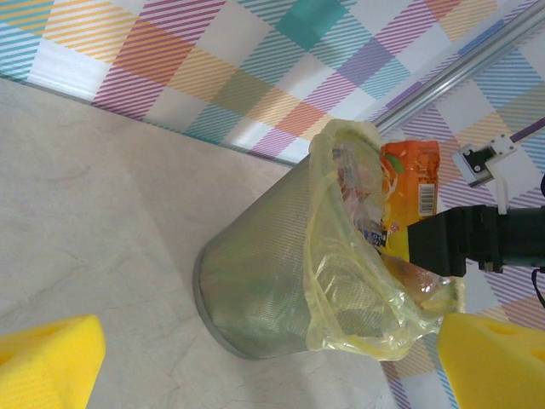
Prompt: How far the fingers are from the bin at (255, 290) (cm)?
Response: 31.9 centimetres.

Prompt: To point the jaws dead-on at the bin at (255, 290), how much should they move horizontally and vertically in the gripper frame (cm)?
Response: Left 1.4 centimetres / down 19.7 centimetres.

